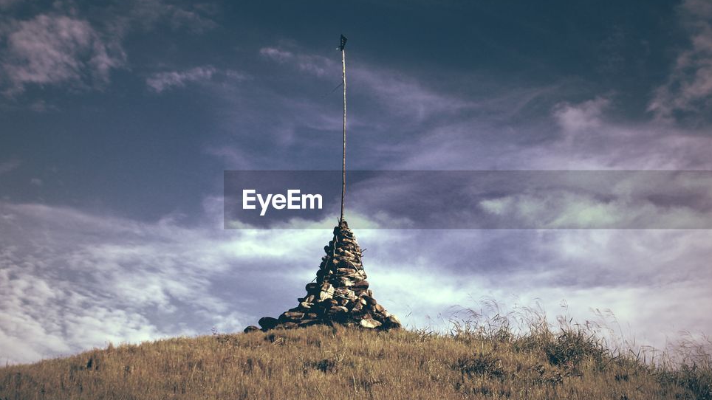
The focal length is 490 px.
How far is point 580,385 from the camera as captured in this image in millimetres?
10986

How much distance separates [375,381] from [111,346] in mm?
9496

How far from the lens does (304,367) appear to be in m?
12.5

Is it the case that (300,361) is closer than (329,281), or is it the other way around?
(300,361)

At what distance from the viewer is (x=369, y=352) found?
1415 cm

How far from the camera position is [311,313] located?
1947cm

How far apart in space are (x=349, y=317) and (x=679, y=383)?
10.8 meters

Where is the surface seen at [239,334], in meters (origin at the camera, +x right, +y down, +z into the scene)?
(-4.20, 4.98, 17.96)

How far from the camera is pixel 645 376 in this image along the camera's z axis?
12515mm

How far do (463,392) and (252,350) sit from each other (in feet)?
23.4

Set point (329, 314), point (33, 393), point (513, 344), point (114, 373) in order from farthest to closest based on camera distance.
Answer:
point (329, 314) > point (513, 344) > point (114, 373) > point (33, 393)

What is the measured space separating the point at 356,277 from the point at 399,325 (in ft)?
9.61

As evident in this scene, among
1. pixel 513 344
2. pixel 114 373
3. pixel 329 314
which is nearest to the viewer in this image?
pixel 114 373

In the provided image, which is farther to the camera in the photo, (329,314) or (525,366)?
(329,314)

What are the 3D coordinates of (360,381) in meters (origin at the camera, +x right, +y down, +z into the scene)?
(0.10, 4.15, 11.12)

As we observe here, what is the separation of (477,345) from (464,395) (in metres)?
5.47

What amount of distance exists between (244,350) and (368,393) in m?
6.07

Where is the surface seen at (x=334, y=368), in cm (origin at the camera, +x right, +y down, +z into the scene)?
(-52, 429, 1234)

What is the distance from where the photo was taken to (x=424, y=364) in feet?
41.1

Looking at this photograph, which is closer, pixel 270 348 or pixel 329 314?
pixel 270 348

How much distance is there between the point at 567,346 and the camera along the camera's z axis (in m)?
14.3

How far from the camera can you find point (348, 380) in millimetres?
11325

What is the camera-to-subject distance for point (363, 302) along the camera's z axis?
19685mm
